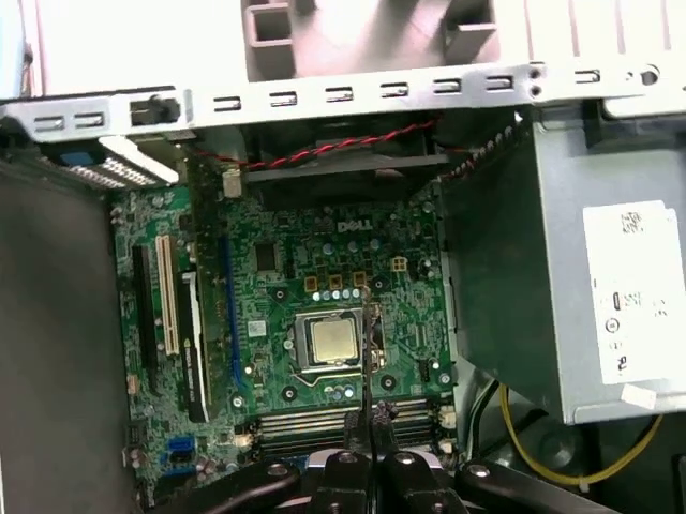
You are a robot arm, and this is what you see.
Of the spot at 197,277 and the spot at 625,17, the shallower in depth is the spot at 197,277.
From the viewpoint of this photo, the spot at 526,291 is 208 mm away.
In the real scene, the spot at 48,428 and the spot at 625,17 are separated by 501 mm, point to point.
A straight line from the spot at 526,291 to the spot at 47,284 would be 251 mm long.
Between the spot at 568,387 and the spot at 47,284, the greater distance from the camera belongs to the spot at 47,284.
The vector from the spot at 568,387 to the spot at 640,220 has a length of 81 mm.
